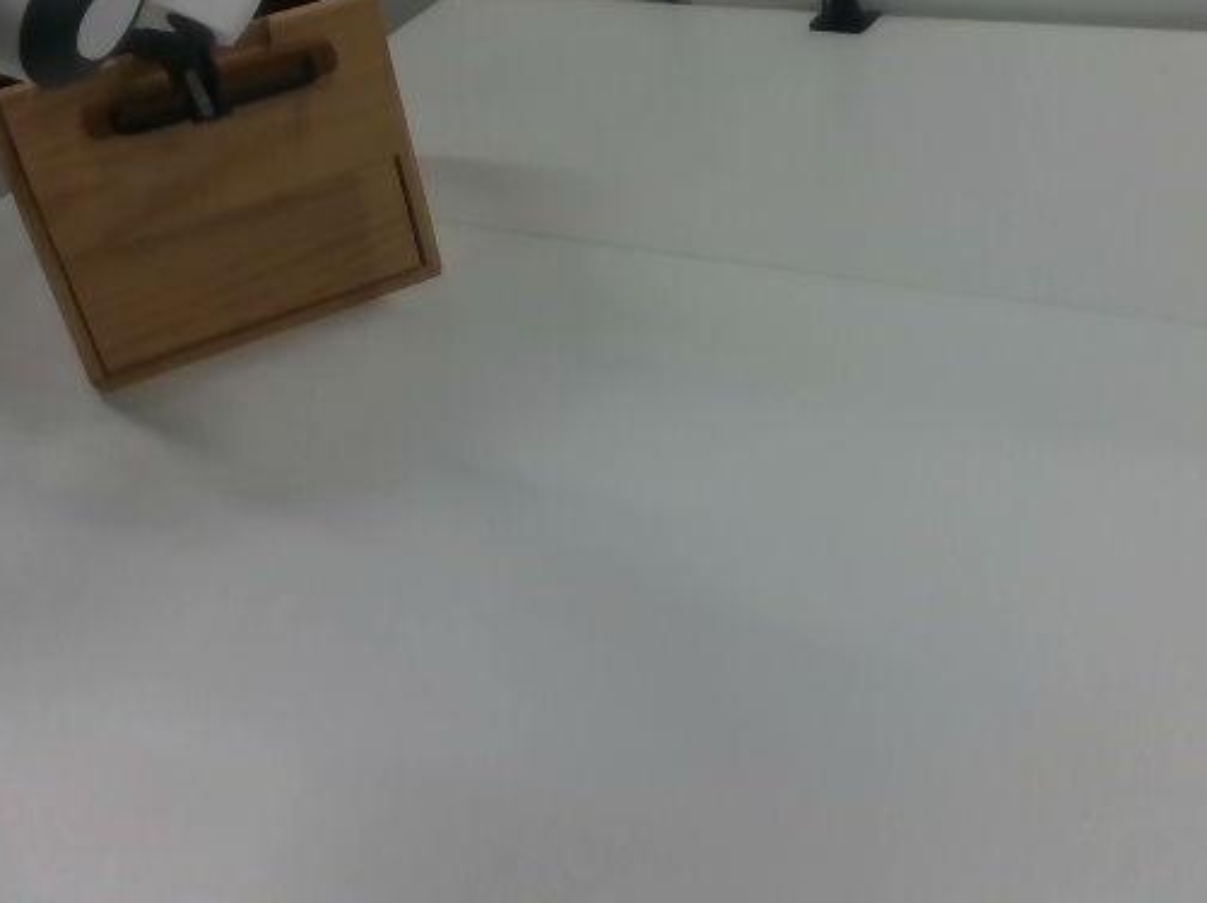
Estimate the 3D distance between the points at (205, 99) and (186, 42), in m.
0.053
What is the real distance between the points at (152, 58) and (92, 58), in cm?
16.0
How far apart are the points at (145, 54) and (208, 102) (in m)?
0.058
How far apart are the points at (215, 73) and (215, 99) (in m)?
0.042
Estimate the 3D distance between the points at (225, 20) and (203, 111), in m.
0.123
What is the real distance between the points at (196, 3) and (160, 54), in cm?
8.5
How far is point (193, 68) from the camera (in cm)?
106.4
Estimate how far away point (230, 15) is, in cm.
96.9
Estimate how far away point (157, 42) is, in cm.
101.9
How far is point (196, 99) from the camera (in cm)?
107.1
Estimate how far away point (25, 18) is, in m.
0.839
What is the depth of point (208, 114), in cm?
107.4
